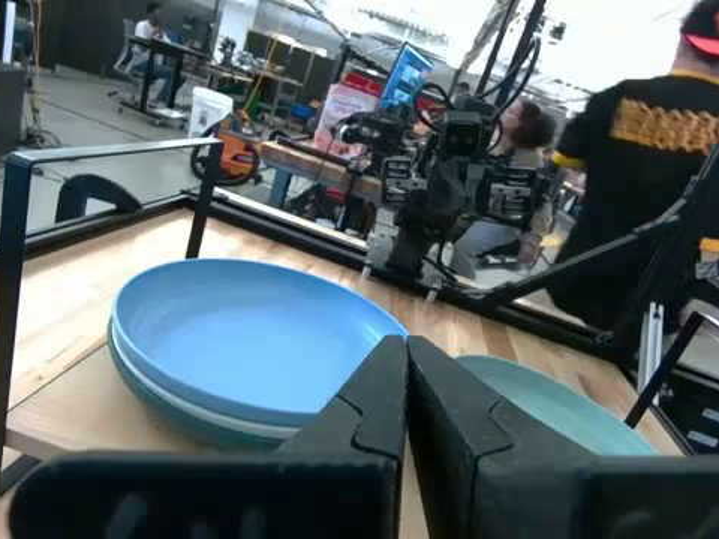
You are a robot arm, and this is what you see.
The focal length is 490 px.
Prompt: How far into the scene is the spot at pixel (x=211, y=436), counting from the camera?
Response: 24.3 centimeters

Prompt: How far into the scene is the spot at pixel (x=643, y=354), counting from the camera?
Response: 69.2 centimeters

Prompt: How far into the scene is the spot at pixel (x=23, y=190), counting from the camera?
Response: 20.6 centimeters

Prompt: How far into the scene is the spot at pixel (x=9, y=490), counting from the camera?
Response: 26.2 centimeters

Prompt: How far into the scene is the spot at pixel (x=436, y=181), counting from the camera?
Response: 56.9 centimeters

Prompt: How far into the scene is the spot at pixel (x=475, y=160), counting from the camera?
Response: 58.1 centimeters

